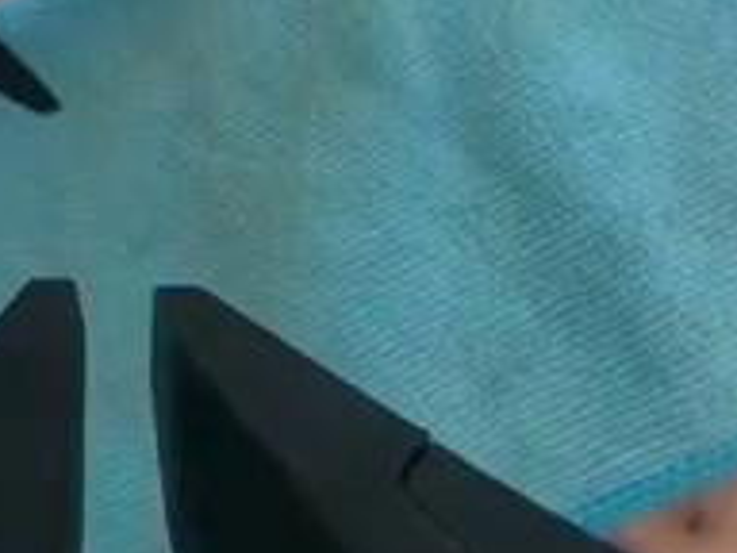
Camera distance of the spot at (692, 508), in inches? 10 in.
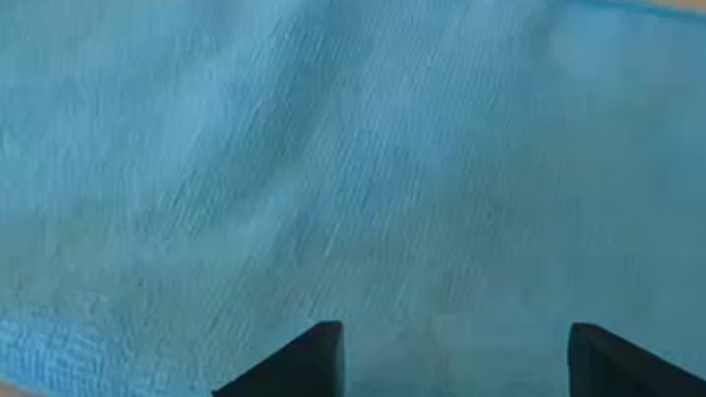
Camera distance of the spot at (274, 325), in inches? 5 in.
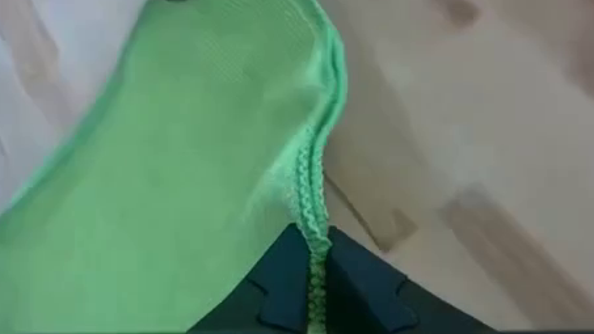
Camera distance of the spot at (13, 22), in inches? 12 in.
